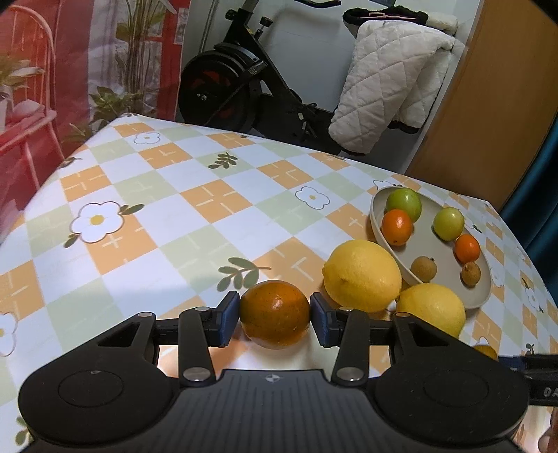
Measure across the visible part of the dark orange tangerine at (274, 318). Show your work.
Physical size ≈ 4.0 cm
Opposite edges: (274, 279), (274, 348)
Size in the image = 348 − 279 = 69 px
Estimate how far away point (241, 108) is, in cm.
105.5
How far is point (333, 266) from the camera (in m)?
0.18
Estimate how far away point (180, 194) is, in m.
0.26
